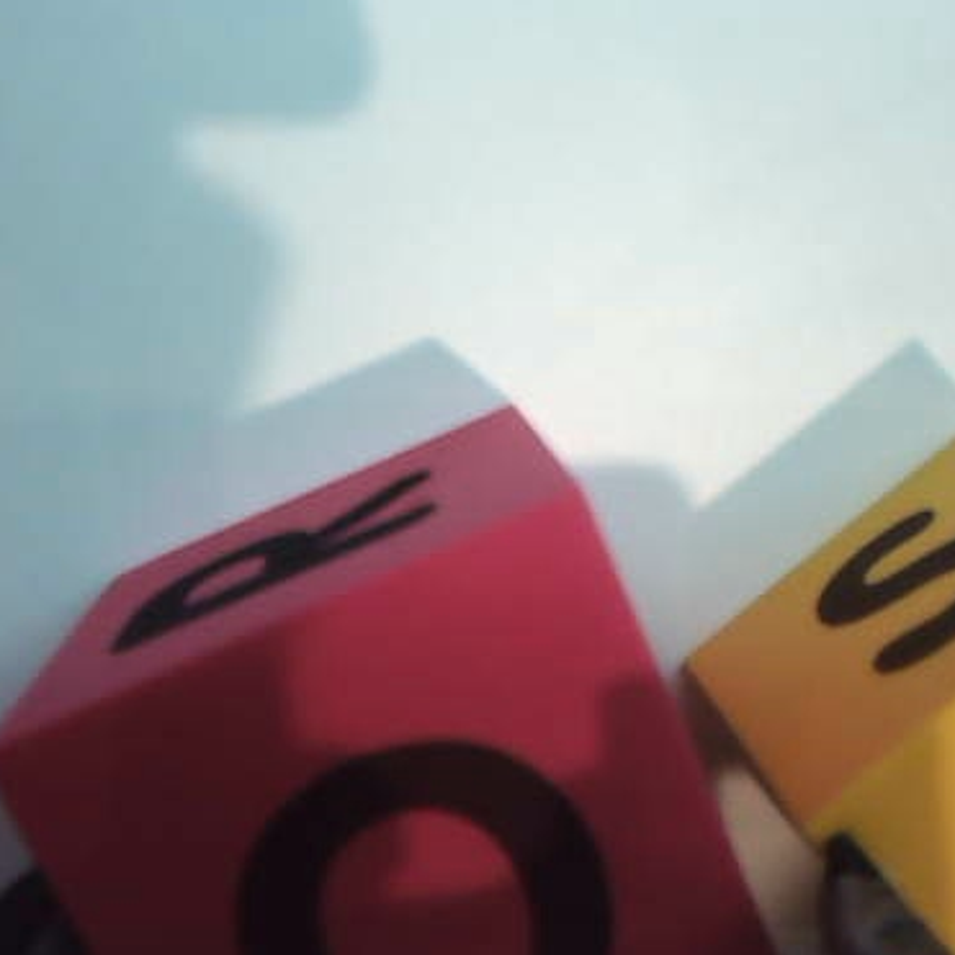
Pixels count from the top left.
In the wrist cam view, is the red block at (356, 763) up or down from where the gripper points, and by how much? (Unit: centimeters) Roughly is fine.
1 cm up
